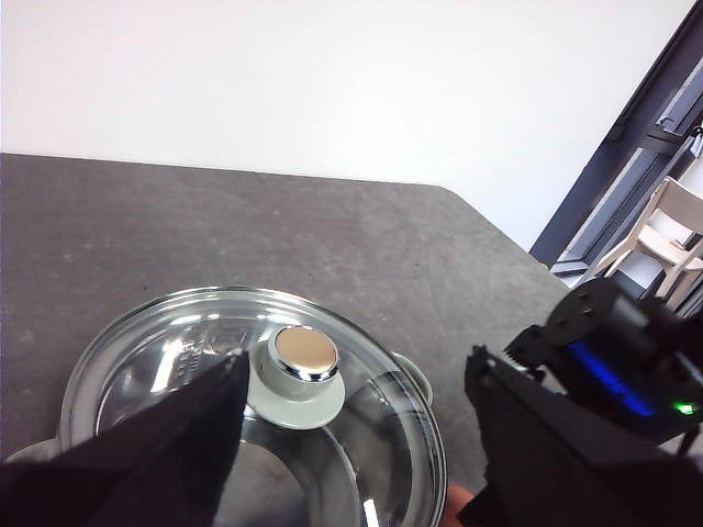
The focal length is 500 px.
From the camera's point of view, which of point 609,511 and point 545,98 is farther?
point 545,98

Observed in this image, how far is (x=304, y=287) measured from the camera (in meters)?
0.682

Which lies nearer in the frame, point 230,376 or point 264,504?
point 230,376

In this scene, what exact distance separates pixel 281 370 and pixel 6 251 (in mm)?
417

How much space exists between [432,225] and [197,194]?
1.532 feet

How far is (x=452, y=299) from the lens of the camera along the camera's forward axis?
0.803m

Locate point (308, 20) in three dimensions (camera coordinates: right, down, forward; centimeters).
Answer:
(-8.1, -38.3, 78.4)

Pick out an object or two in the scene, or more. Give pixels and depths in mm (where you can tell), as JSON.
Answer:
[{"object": "knob", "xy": [304, 354], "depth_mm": 295}, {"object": "chair", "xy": [658, 246]}, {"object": "lid", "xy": [166, 351], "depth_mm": 356}]

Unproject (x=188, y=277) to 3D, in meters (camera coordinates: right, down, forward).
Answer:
(-0.207, 0.016, 0.604)

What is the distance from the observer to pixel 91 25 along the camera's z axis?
62.7 centimetres

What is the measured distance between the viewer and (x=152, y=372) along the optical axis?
34.7 centimetres

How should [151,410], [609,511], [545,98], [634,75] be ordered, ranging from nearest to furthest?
[609,511], [151,410], [545,98], [634,75]

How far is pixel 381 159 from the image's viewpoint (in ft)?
3.486

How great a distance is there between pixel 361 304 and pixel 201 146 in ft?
1.252

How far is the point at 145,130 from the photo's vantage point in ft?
2.467

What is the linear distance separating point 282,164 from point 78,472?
0.900 metres

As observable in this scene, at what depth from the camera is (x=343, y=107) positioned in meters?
0.924

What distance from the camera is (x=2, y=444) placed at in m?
0.378
